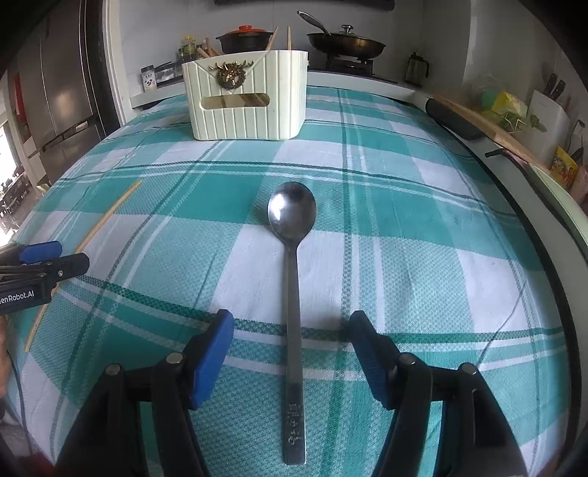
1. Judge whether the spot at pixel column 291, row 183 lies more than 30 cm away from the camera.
Nope.
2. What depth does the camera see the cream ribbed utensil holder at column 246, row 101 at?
The camera is 23.4 cm from the cream ribbed utensil holder at column 246, row 101.
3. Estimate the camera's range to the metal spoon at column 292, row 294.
About 13.2 cm from the camera.
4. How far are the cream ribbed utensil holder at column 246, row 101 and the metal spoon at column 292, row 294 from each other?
Best guess: 24.5 cm.
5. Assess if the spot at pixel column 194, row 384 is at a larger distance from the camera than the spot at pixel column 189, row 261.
Nope.
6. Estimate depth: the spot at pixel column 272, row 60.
Close to 18.6 cm.
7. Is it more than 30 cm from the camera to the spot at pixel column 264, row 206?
Nope.
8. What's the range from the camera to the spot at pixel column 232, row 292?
Roughly 13.3 cm.
